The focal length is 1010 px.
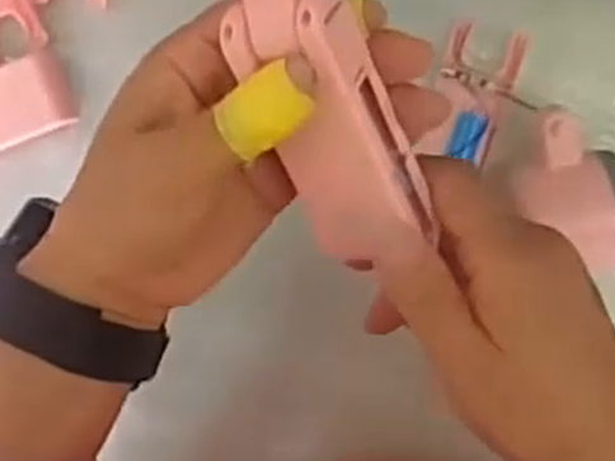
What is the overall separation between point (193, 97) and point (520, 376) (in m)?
0.145

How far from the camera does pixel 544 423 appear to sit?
1.110 feet

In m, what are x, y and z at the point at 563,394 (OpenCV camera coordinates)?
(0.088, 0.056, 0.341)

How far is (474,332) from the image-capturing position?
0.337 meters

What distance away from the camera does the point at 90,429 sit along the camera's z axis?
1.227 ft

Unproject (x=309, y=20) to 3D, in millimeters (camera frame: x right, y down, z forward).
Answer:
(1, -63, 307)

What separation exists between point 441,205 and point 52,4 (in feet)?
0.863

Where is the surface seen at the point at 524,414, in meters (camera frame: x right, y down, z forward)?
(0.074, 0.063, 0.338)

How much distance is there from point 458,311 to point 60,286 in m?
0.138

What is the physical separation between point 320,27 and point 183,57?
0.057 meters

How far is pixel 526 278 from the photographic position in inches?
13.47

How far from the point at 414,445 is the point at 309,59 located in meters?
0.265

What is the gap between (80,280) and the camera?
1.155 ft

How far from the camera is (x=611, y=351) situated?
0.359 m

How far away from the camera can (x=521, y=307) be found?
340 mm

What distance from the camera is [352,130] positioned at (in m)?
0.324

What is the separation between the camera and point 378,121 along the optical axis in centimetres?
33.6
